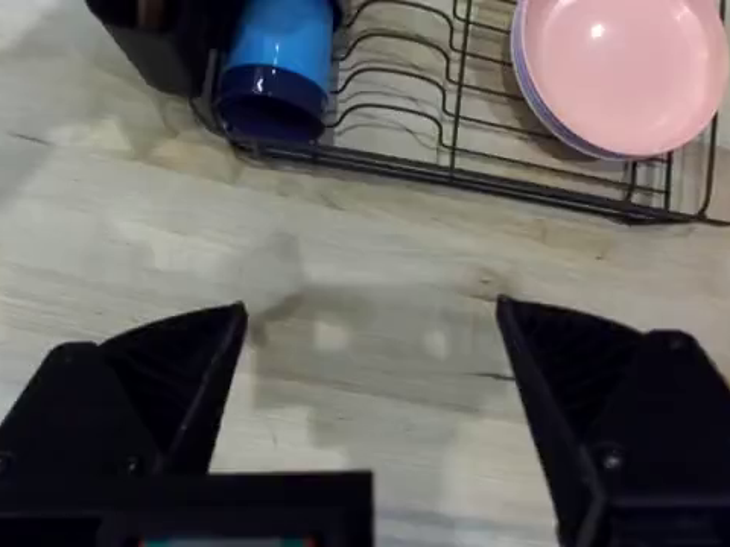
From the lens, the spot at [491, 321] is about 44 centimetres away.
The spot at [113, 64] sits 42 centimetres from the camera.
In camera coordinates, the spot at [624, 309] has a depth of 46 centimetres.
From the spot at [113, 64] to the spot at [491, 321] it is 35 centimetres.
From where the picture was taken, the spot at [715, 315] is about 47 centimetres away.
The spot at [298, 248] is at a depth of 43 centimetres.
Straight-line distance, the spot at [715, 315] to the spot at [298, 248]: 36 centimetres.
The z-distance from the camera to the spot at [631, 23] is 44 centimetres.
